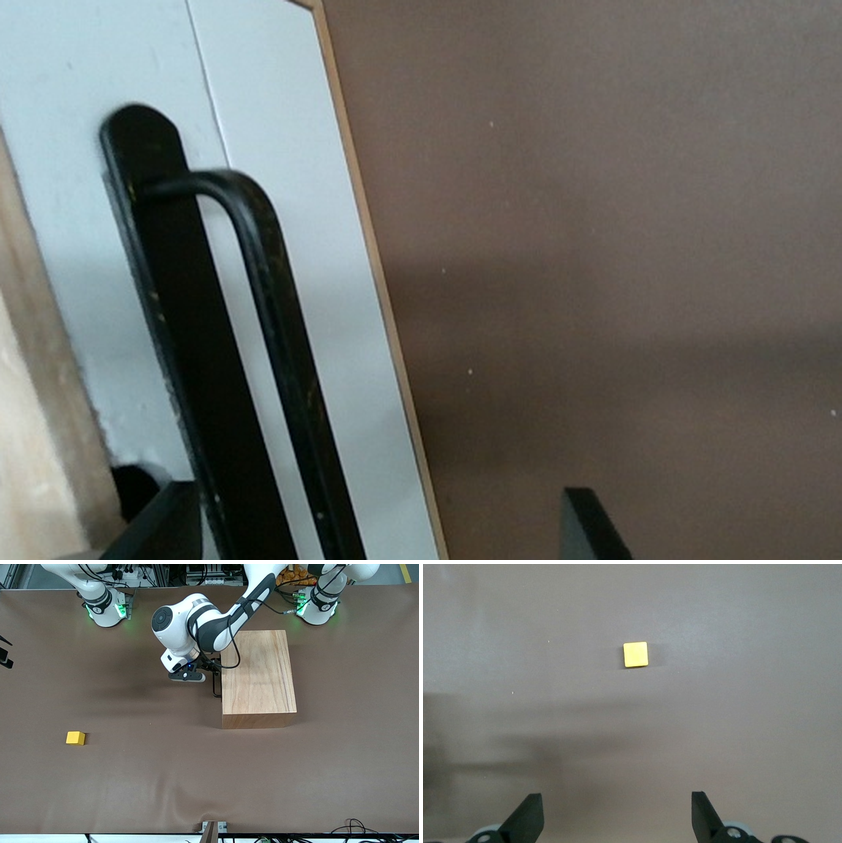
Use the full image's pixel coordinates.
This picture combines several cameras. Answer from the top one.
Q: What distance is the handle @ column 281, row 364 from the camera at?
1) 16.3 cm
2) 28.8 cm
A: 1
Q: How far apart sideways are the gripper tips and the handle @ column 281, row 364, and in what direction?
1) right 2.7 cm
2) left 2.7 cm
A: 2
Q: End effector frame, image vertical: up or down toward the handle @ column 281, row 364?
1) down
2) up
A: 2
